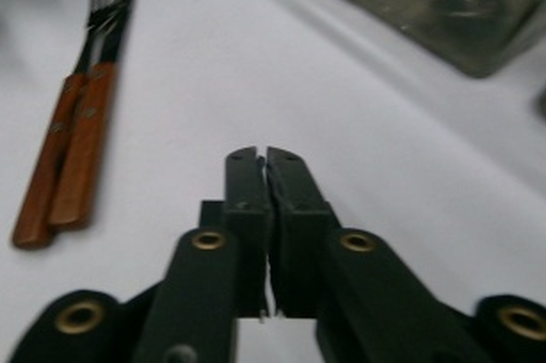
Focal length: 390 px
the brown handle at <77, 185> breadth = 0.6 inches
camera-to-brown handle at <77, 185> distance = 6.7 inches
